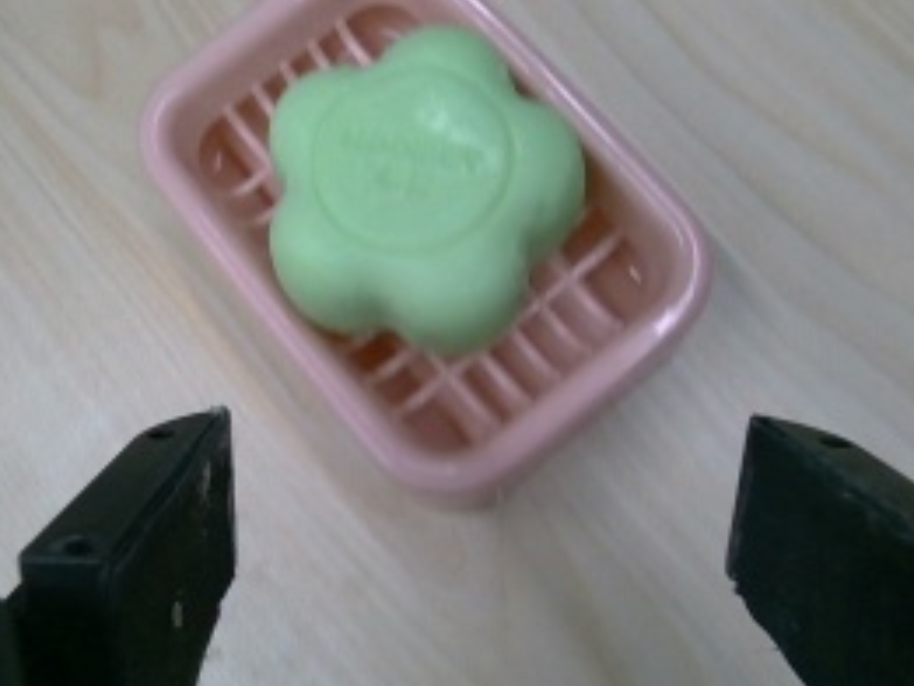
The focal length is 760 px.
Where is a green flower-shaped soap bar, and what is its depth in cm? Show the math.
Position in the image: (428, 166)
Edges: (427, 29), (427, 348)
Apparent size = 348 - 29 = 319 px
Real size ≈ 6.5 cm
Depth = focal length · real size / apparent size = 760 · 6.5 / 319 = 15.5 cm
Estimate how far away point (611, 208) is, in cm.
17.0
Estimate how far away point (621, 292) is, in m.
0.177
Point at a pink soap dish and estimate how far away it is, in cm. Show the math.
Position in the image: (457, 421)
Edges: (273, 336), (572, 87)
Apparent size = √((572 - 273)² + (336 - 87)²) = 389 px
Real size ≈ 8.5 cm
Depth = focal length · real size / apparent size = 760 · 8.5 / 389 = 16.6 cm
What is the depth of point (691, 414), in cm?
18.3
